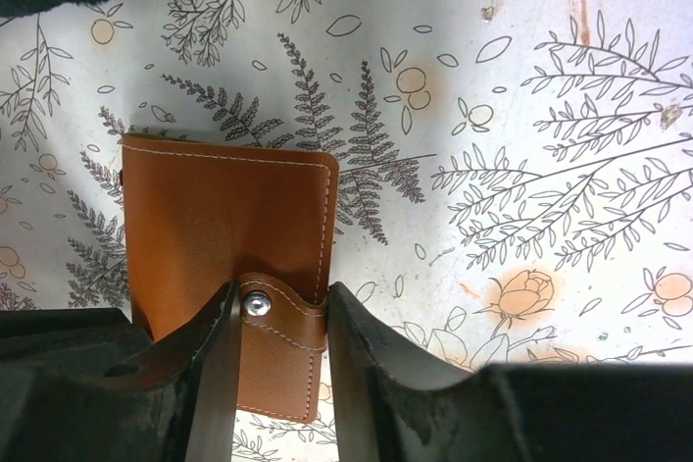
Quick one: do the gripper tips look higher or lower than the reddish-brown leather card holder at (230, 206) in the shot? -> lower
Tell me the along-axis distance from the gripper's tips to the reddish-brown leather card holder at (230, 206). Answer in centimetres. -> 2.3 centimetres
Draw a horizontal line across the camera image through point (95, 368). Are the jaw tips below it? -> no
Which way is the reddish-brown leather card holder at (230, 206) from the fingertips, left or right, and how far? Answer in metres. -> 0.019 metres left
